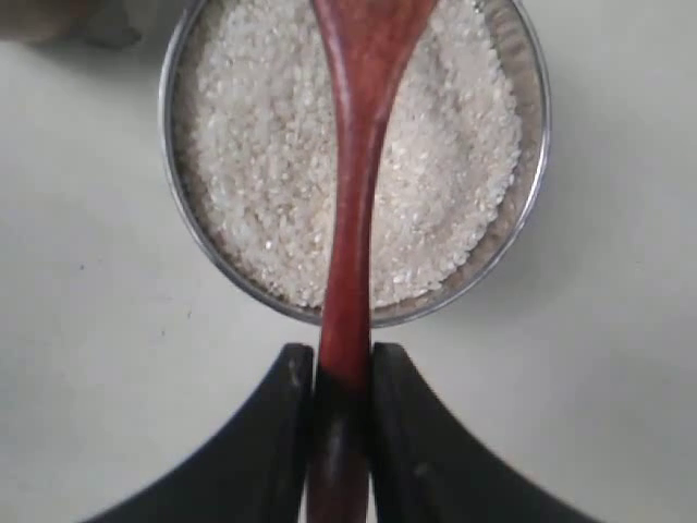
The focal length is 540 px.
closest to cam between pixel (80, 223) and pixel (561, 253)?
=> pixel (80, 223)
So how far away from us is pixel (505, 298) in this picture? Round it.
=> approx. 0.28 meters
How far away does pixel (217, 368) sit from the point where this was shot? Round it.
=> approx. 0.25 meters
